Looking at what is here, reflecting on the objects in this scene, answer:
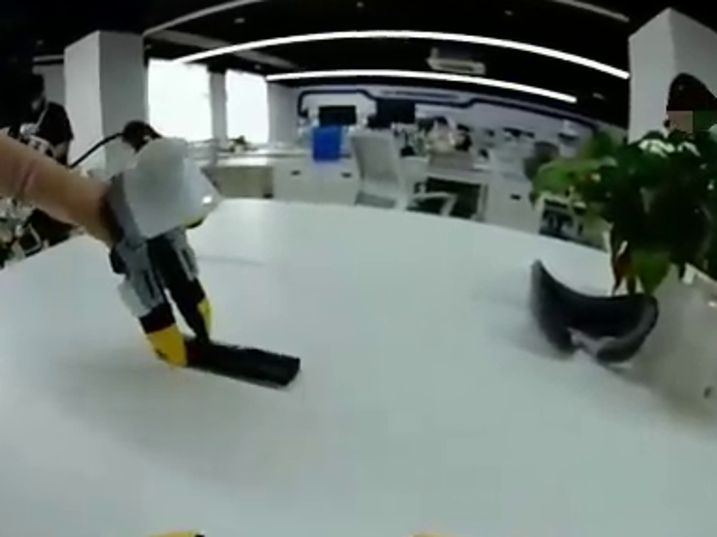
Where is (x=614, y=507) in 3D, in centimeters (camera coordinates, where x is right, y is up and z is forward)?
(19.8, -15.8, 20.8)

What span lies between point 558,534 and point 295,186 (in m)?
2.459

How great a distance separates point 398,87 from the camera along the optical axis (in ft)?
15.939

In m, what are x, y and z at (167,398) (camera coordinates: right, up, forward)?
(-0.159, -0.107, 0.293)

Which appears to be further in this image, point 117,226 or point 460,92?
point 460,92

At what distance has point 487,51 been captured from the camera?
12.500ft

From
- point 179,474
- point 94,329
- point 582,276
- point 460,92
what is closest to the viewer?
point 179,474

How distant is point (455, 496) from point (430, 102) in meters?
5.259

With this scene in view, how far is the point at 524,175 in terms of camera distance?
99.54 inches

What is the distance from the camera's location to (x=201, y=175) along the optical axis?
0.303m

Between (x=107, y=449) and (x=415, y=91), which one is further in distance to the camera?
(x=415, y=91)

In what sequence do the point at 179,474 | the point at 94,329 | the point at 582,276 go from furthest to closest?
the point at 582,276, the point at 94,329, the point at 179,474

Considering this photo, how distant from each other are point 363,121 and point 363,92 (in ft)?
3.179

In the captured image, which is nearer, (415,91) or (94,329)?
(94,329)

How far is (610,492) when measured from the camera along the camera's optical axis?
222mm

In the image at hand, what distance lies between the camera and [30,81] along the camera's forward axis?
3.774 ft

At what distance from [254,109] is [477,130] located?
9.314 ft

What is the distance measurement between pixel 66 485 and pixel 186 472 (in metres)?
0.092

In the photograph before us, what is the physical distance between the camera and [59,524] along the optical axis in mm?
155

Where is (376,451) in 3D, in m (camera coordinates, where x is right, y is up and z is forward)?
(0.015, -0.128, 0.260)

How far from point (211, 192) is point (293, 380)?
177 millimetres

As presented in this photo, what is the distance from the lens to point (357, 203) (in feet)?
7.055

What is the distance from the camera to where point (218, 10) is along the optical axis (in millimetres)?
2645
